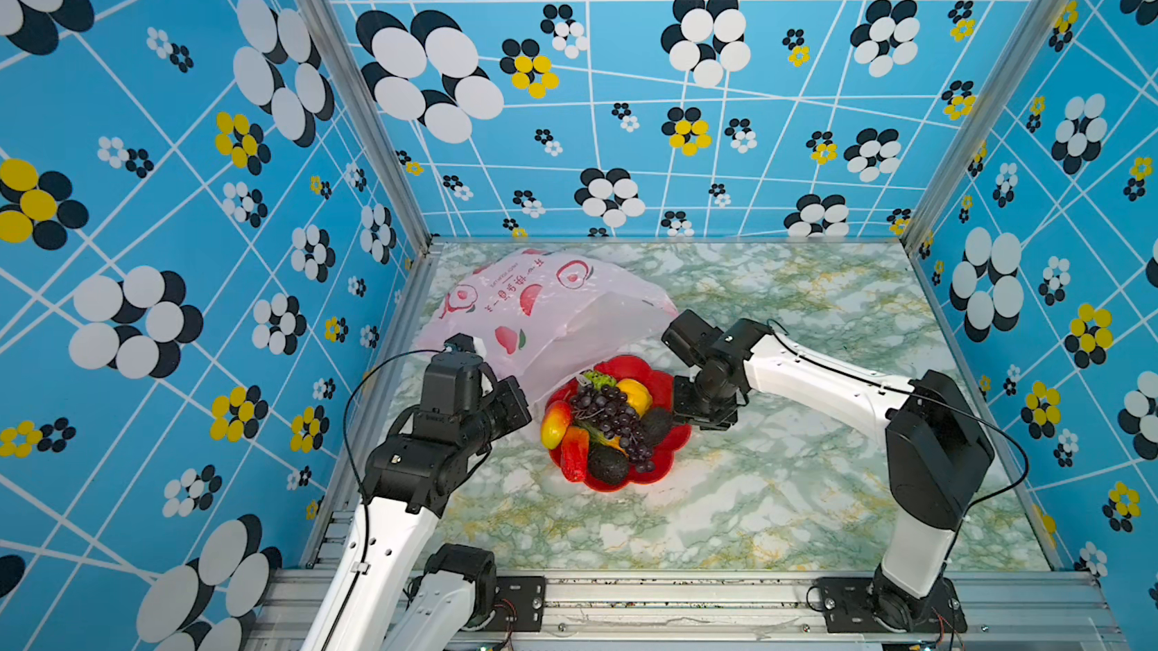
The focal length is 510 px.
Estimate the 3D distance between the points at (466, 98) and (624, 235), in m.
0.480
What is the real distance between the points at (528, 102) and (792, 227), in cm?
68.0
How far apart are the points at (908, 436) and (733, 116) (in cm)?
75.1
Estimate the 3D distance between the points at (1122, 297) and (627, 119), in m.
0.852
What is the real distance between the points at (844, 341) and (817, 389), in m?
0.553
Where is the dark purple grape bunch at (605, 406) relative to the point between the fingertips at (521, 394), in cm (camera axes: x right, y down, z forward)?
12.2, 3.8, 8.1
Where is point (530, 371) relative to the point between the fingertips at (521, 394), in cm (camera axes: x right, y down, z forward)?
-0.8, -1.6, 10.4
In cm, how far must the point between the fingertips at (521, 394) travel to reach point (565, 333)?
15.6
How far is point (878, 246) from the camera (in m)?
1.221
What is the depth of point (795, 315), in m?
1.095
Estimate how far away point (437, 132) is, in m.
1.046
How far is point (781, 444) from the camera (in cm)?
91.5
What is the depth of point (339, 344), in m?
0.948
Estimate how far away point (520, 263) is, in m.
0.953
